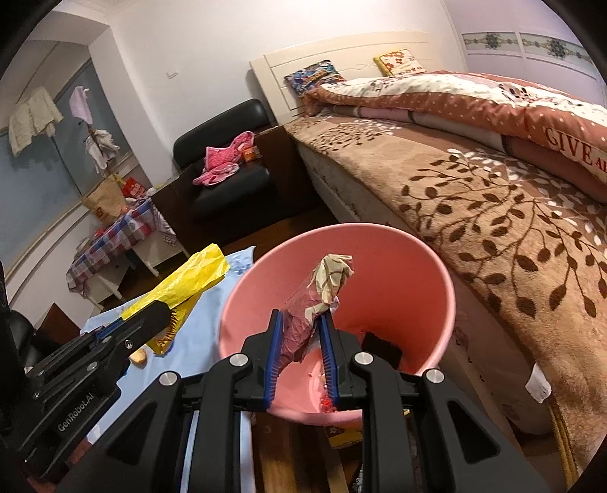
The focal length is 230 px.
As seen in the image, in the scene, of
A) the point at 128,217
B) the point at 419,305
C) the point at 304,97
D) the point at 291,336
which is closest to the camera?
the point at 291,336

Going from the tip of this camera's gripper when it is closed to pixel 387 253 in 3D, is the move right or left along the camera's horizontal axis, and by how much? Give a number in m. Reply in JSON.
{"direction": "right", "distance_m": 0.098}

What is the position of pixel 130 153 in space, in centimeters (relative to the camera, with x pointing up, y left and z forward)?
(94.2, 154.5, 152.9)

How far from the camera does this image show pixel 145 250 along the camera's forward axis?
1435mm

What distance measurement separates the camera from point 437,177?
316mm

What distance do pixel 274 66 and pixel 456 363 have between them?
1976 mm

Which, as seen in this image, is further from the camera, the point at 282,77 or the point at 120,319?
the point at 282,77

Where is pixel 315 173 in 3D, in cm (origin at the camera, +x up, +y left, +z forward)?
(40.5, -6.4, 106.7)

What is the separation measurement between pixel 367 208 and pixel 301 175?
2.762 ft

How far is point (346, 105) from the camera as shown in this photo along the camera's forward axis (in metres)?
0.954

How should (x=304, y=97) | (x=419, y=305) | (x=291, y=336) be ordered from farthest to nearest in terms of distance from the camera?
(x=304, y=97) → (x=419, y=305) → (x=291, y=336)

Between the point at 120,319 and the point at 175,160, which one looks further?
the point at 175,160

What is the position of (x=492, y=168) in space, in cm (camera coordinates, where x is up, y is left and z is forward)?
(14.2, -30.4, 25.9)

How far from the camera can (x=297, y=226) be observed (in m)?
1.327

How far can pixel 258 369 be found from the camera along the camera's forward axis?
78mm

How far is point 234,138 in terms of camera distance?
1459mm

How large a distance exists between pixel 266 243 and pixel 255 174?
405mm

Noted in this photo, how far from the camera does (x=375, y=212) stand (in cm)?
49.2

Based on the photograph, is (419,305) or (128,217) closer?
(419,305)

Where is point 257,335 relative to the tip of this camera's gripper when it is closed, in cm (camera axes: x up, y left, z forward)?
(0.2, 2.1, -3.1)

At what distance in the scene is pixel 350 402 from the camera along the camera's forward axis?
66 millimetres

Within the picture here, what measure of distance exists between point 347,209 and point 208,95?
1626mm

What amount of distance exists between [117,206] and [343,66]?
2154 mm

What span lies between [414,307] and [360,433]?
0.717 feet

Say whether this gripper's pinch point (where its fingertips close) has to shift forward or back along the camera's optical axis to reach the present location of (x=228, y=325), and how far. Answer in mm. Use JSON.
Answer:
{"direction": "forward", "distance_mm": 94}

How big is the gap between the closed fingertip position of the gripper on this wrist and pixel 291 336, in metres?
0.018

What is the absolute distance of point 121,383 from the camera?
0.820ft
